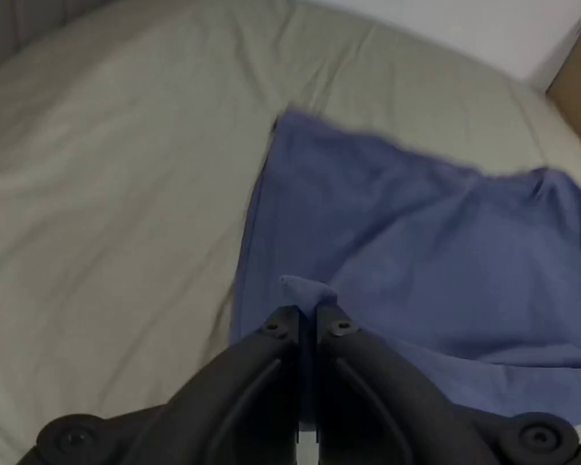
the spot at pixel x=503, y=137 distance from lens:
551 millimeters
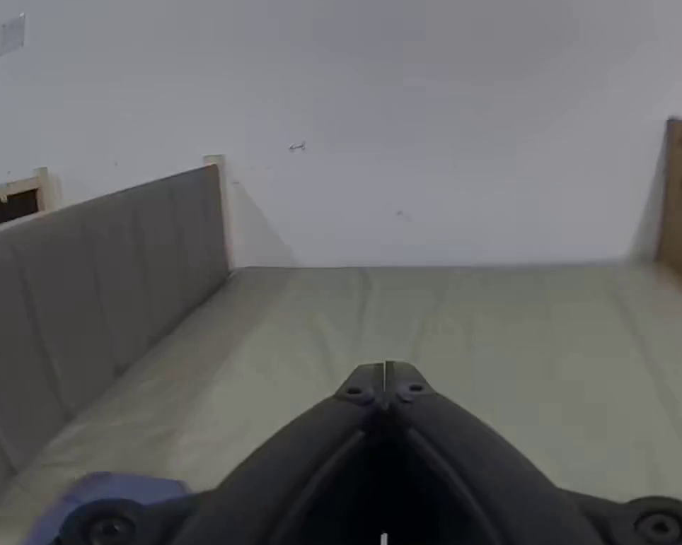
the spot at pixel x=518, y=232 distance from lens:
1197 millimeters
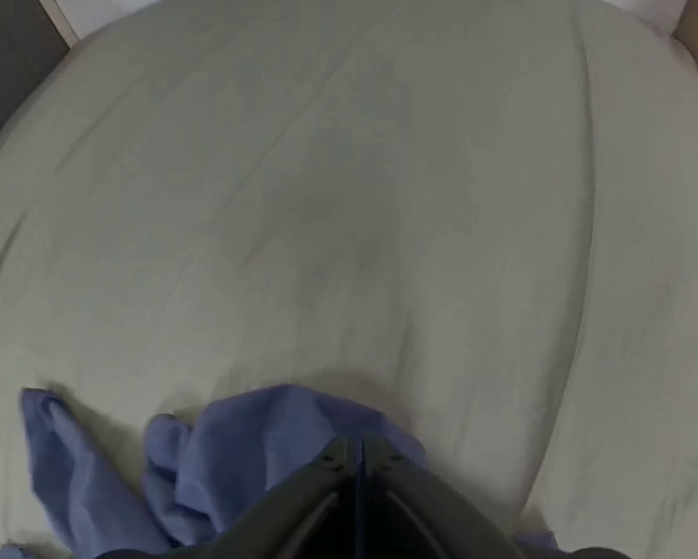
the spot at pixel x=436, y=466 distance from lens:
132 millimeters
